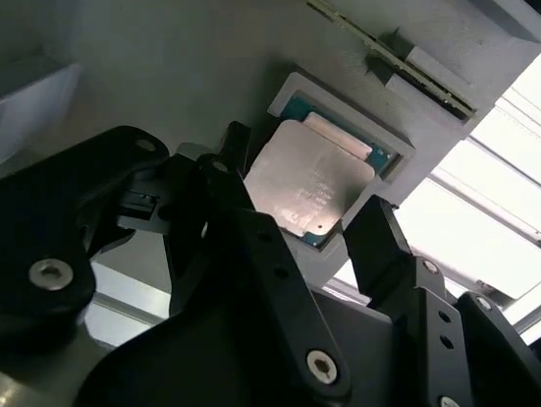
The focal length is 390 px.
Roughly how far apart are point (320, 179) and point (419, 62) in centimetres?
5.4

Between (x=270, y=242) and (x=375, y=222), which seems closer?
(x=270, y=242)

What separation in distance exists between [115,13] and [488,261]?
0.663ft

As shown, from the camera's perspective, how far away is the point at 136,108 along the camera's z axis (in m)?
0.154

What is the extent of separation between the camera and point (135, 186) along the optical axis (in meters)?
0.099

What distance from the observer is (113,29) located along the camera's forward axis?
0.138m

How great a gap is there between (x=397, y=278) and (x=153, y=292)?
0.144 metres

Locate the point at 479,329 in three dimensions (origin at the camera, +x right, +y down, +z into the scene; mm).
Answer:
(55, 33, 100)

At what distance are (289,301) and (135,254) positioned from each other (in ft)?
0.458

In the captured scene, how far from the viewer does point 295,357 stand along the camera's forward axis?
60mm

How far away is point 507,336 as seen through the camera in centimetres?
9.6

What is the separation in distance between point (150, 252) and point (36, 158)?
0.065 metres

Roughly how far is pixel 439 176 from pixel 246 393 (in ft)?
0.467

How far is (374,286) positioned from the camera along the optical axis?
0.123m

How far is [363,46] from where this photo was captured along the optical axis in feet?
0.453

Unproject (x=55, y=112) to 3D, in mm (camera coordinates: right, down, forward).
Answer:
(-83, -35, 150)

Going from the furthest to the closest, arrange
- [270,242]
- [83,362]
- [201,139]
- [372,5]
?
[201,139] > [372,5] > [270,242] > [83,362]

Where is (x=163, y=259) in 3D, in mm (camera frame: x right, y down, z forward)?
(-53, 27, 194)

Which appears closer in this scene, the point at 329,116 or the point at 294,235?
the point at 329,116

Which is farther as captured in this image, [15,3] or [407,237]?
[407,237]

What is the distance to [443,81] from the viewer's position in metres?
0.124

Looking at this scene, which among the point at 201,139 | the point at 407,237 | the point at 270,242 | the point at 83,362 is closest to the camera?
the point at 83,362

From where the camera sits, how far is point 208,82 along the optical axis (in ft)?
0.483
